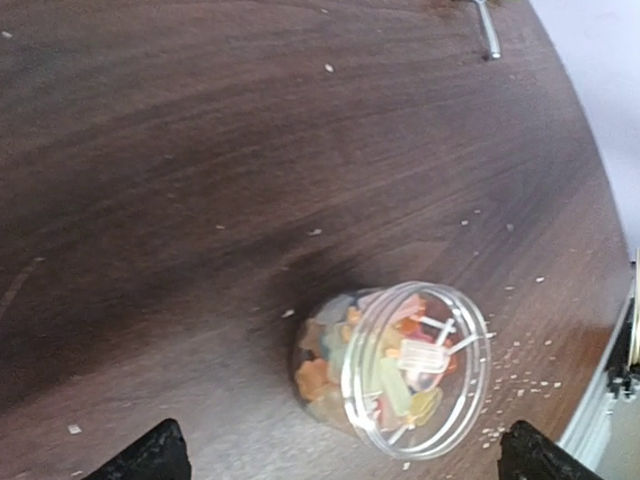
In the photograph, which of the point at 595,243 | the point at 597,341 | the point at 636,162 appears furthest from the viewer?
the point at 636,162

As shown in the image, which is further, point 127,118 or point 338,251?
point 338,251

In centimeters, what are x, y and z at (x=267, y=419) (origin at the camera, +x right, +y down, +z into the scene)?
(-2.7, 9.1, 17.7)

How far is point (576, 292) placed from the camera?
0.371 m

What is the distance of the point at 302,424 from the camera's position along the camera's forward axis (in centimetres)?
18.6

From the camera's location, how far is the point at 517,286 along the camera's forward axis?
303 mm

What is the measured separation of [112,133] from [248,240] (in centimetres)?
8.9

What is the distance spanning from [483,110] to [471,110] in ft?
0.072

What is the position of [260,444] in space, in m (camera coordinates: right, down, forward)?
(-0.031, 0.103, 0.172)

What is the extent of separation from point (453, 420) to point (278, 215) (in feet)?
0.459

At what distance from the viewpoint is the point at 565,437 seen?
32.3 centimetres

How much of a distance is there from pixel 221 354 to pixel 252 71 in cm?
15.7

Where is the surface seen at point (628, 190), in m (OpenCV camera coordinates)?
(0.551, -0.093, 0.522)

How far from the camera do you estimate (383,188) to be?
24.1 centimetres

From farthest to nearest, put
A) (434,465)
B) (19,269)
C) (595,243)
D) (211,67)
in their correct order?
1. (595,243)
2. (434,465)
3. (211,67)
4. (19,269)

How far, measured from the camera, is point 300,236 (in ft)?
0.673

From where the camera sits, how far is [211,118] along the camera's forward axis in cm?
19.0

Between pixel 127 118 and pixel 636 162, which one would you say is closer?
pixel 127 118

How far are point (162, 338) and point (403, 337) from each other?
11.1 cm

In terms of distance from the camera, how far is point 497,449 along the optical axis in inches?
10.26

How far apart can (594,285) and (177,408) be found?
1.620ft

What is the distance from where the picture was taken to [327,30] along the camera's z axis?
0.795 ft

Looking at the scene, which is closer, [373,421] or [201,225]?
[373,421]
